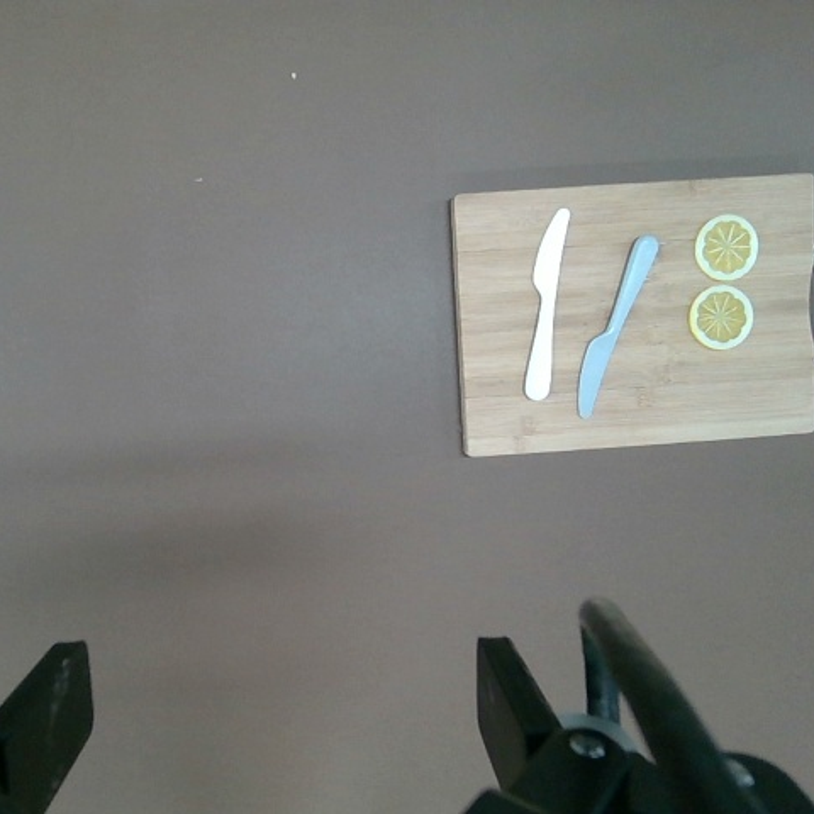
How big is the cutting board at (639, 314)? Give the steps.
Actual size ≈ 32.5 cm
Edges: (459, 325), (809, 305)
Size in pixels = sqrt((809 - 459)^2 + (325 - 305)^2) = 351 px
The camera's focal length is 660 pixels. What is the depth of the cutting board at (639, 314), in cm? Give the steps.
Distance = focal length * actual size / size in pixels = 660 * 32.5 / 351 = 61.1 cm
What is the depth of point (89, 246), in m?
0.60
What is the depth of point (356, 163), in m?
0.59
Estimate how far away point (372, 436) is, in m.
0.61
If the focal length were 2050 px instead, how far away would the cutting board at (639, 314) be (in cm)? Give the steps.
Distance = focal length * actual size / size in pixels = 2050 * 32.5 / 351 = 189.8 cm
